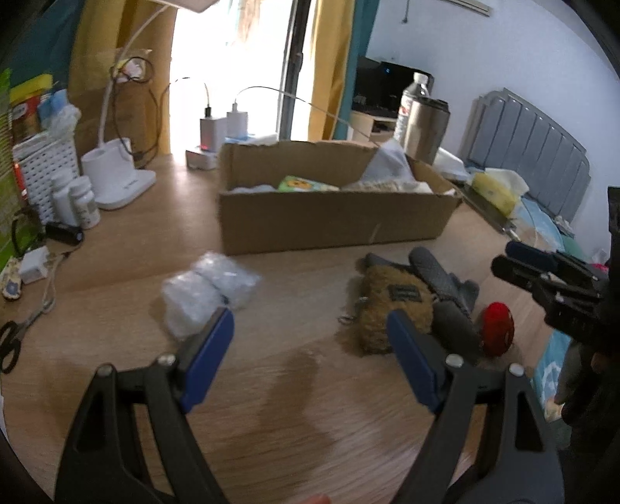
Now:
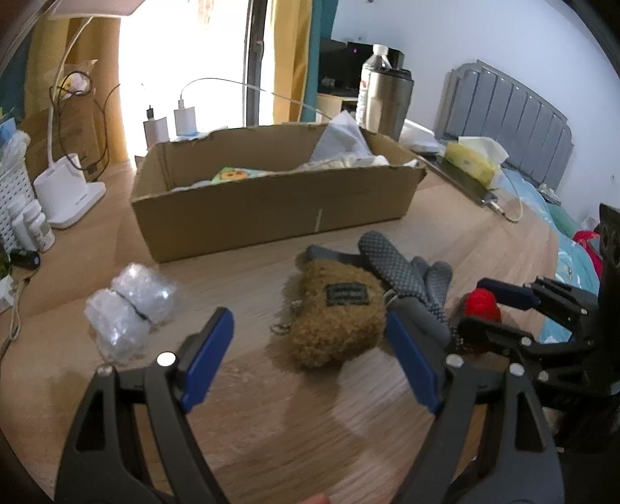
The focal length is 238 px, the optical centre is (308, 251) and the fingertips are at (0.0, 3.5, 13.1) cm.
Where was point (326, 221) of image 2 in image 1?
[379, 234]
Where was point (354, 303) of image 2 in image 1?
[411, 300]
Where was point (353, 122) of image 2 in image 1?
[400, 149]
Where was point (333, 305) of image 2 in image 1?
[396, 301]
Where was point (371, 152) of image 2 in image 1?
[414, 178]
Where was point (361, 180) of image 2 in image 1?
[410, 203]
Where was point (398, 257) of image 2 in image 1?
[440, 269]
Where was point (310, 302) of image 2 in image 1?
[375, 298]
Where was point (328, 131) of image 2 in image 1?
[379, 155]
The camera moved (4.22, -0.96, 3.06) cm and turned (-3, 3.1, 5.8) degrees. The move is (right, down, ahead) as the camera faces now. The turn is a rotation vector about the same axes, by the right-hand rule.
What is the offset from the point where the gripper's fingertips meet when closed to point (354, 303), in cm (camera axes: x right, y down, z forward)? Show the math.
In image 1: (411, 300)
Lens distortion: too large to triangulate
Estimated depth ≈ 13.2 cm
Right of the camera = (x − centre x) × depth ÷ focal length = (354 − 308) × 13.2 ÷ 238 = 2.6 cm
Down from the camera = (y − centre y) × depth ÷ focal length = (303 − 251) × 13.2 ÷ 238 = 2.9 cm
From the fingertips = (right, down, depth) − fingertips = (2.6, 2.9, 13.2) − (0.0, 3.5, 13.1) = (2.6, -0.6, 0.1) cm
Between the fingers? maybe
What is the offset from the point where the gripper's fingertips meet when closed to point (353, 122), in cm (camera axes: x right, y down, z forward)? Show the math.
In image 1: (400, 149)
Lens distortion: too large to triangulate
Estimated depth ≈ 27.6 cm
Right of the camera ≈ 6.0 cm
Down from the camera ≈ -16.8 cm
From the fingertips = (right, down, depth) − fingertips = (6.0, -16.8, 27.6) − (0.0, 3.5, 13.1) = (6.0, -20.3, 14.5) cm
Between the fingers? no
